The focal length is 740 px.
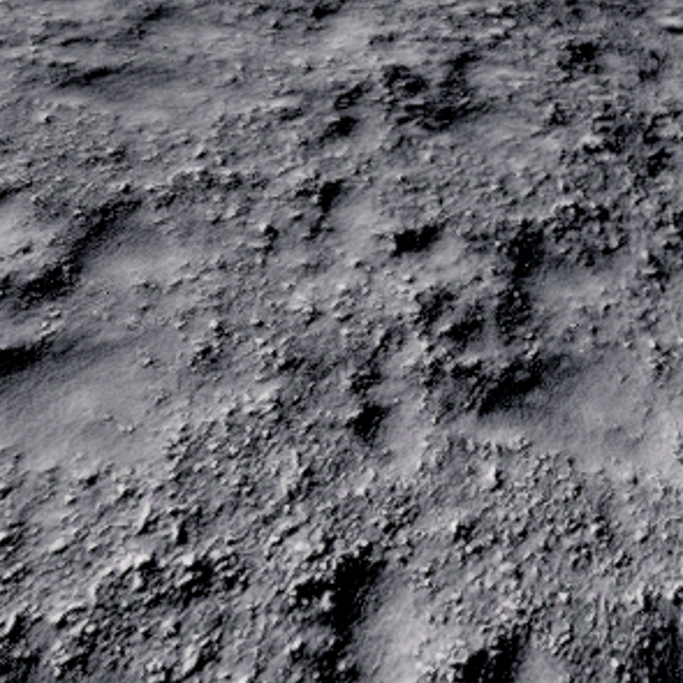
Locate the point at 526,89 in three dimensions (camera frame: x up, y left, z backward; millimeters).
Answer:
(3485, -2560, -9741)

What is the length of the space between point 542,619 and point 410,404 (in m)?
1.90

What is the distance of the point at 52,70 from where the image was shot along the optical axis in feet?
27.7

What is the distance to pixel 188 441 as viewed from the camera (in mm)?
5703

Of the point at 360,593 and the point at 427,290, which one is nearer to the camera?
the point at 360,593

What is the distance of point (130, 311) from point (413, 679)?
3632mm

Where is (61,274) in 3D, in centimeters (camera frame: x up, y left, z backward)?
(60, 237, -659)

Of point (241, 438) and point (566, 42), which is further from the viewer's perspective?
point (566, 42)

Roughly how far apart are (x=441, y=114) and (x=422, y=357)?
12.9 feet

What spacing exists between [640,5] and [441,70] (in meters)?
5.31

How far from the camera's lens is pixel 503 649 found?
496cm

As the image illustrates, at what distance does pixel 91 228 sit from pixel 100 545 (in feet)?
10.1

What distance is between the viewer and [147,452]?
5602mm

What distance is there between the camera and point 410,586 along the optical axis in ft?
16.9

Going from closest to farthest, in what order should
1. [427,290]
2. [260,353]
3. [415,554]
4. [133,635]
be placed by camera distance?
[133,635]
[415,554]
[260,353]
[427,290]

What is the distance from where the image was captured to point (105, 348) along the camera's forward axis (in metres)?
6.16

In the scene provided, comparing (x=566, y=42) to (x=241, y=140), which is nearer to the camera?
(x=241, y=140)

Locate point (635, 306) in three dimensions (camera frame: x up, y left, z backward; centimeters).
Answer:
(36, -299, -725)

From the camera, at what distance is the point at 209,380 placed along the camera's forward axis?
6074 millimetres

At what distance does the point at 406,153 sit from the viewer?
8377 mm

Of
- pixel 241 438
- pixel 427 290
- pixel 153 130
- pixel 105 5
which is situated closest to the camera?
pixel 241 438

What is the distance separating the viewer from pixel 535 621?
510 centimetres

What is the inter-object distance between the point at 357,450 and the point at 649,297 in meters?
3.65
